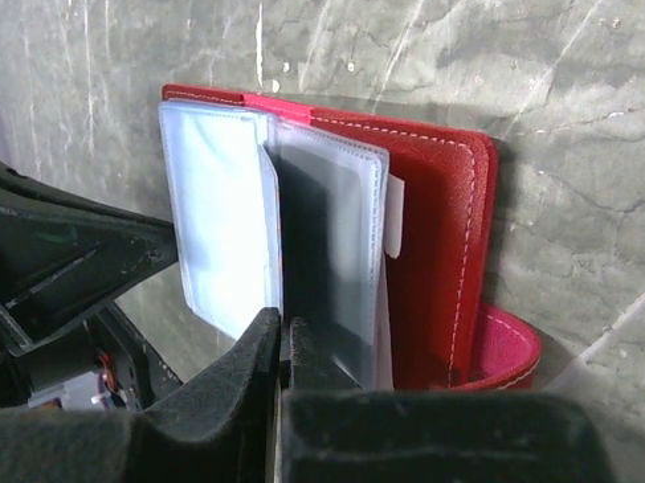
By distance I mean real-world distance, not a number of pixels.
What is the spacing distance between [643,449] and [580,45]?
0.081 metres

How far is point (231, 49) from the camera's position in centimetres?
18.3

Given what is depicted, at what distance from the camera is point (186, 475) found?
4.5 centimetres

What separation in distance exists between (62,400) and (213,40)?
350 millimetres

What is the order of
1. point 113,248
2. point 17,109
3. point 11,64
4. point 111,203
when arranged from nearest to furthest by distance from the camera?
point 113,248, point 111,203, point 11,64, point 17,109

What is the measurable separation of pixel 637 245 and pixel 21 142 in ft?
1.816

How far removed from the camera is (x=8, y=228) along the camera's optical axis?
0.683ft

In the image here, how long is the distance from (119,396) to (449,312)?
368mm

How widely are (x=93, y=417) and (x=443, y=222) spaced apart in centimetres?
10.2

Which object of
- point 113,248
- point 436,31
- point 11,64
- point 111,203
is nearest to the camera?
point 436,31

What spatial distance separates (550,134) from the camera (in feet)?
0.345

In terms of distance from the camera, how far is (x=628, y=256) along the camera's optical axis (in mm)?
99

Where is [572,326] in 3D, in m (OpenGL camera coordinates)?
(0.053, -0.018, -0.112)

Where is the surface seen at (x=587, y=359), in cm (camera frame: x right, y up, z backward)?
(5.6, -2.5, -11.1)

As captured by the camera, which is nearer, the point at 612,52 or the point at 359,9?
the point at 612,52

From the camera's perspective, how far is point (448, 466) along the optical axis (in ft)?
0.102

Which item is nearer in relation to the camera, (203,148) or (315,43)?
(315,43)

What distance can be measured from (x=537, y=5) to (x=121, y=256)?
193 mm

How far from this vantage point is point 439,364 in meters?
0.136

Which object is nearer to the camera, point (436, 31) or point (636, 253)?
point (636, 253)

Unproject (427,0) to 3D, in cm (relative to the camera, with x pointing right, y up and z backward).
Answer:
(2.3, 5.4, -11.9)

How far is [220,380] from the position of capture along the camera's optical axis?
0.301 ft

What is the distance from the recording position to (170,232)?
9.32 inches
